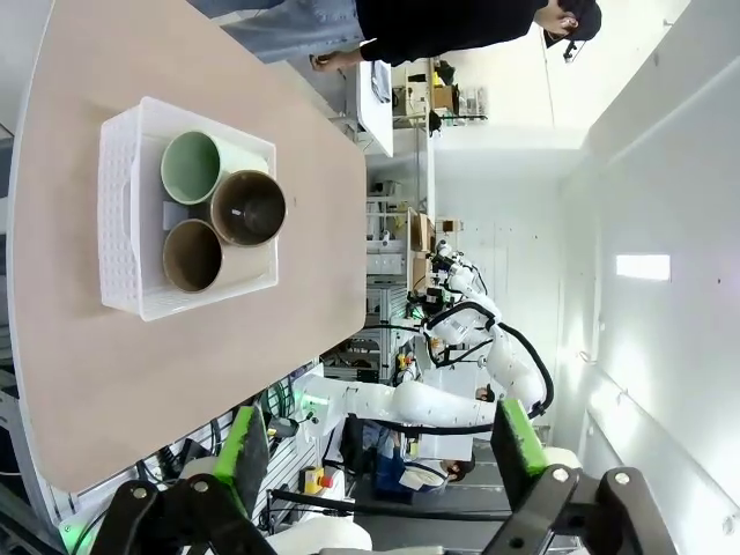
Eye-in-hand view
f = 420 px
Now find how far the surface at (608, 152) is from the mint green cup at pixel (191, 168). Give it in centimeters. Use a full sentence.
The actual distance between the mint green cup at pixel (191, 168) and the surface at (608, 152) is close to 380.9 centimeters.
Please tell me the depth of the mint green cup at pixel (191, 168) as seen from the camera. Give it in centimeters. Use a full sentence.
From the viewpoint of this photo, the mint green cup at pixel (191, 168) is 46.8 centimeters away.
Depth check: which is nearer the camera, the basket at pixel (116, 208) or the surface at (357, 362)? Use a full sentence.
Between the surface at (357, 362) and the basket at pixel (116, 208), the nearer to the camera turns out to be the basket at pixel (116, 208).
